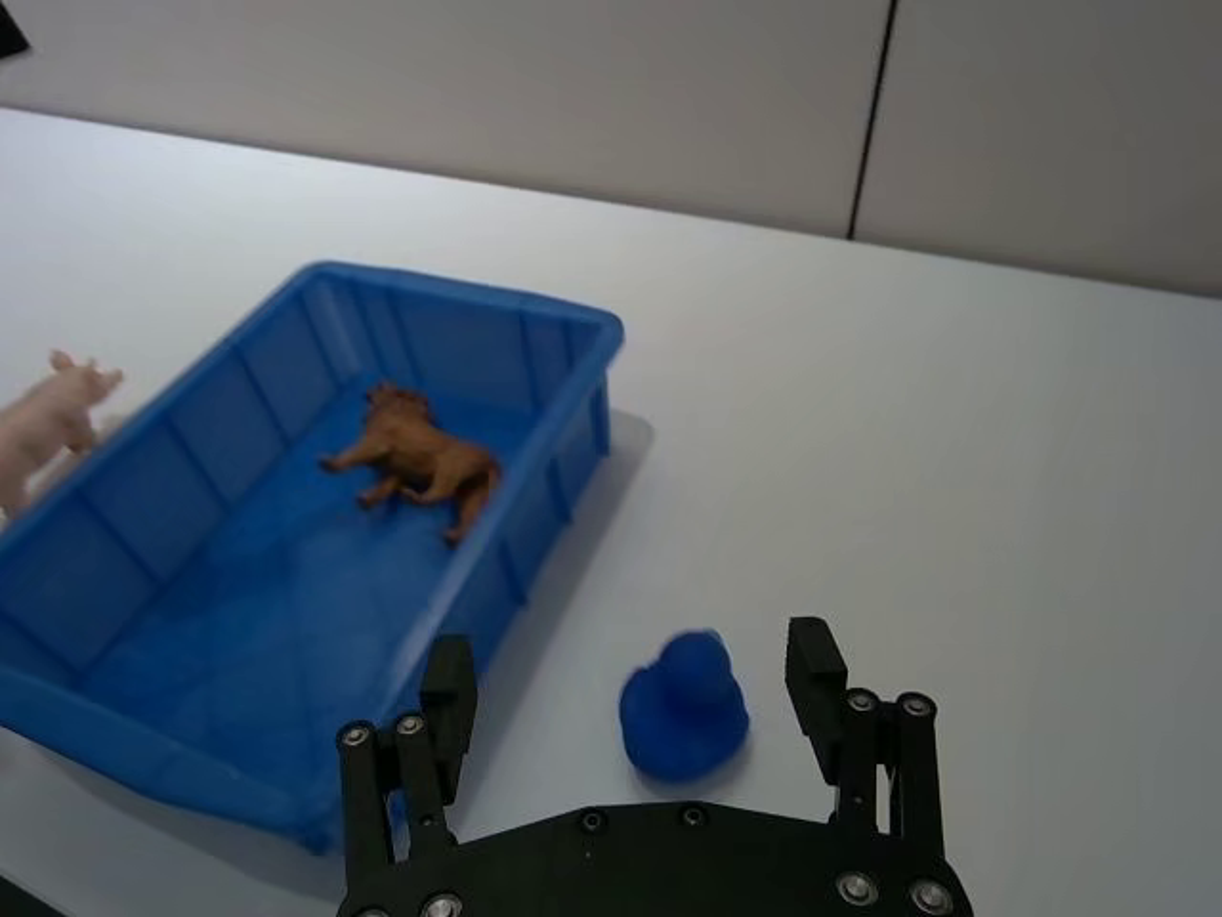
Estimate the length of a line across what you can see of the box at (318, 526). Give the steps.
Physical size ≈ 18.3 cm
Edges: (129, 420), (505, 631)
Size in pixels = √((505 − 129)² + (631 − 420)²) = 431 px
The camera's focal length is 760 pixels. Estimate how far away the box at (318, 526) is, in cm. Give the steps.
Distance = focal length × physical size / size in pixels = 760 × 18.3 / 431 = 32.3 cm
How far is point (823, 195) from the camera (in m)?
0.505
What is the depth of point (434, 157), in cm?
60.9
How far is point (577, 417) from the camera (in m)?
0.313
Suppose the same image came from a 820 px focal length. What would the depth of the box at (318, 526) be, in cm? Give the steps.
Distance = focal length × physical size / size in pixels = 820 × 18.3 / 431 = 34.8 cm
